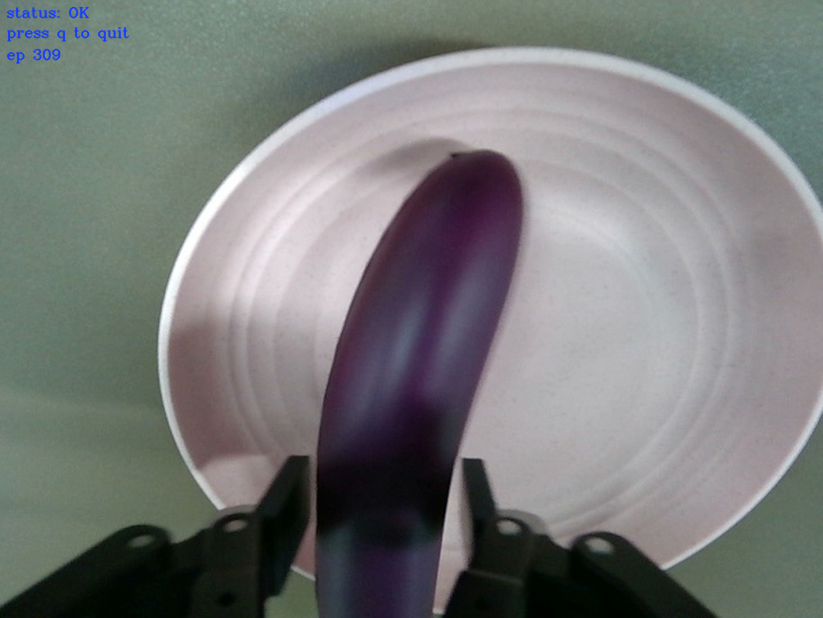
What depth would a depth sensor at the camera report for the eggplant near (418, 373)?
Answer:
0.118 m
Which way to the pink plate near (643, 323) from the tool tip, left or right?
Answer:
right
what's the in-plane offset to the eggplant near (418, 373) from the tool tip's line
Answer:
right by 0.011 m, up by 0.052 m
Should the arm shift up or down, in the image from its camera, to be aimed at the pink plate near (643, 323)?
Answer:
up
